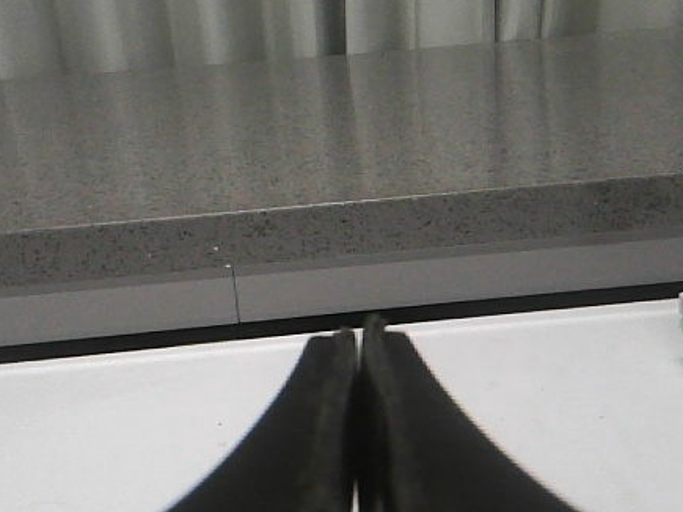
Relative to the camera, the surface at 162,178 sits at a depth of 24 in.
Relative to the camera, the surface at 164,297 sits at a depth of 21 in.
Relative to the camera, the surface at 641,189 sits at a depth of 20 in.
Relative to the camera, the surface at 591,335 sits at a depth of 20 in.
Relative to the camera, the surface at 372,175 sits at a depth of 22 in.
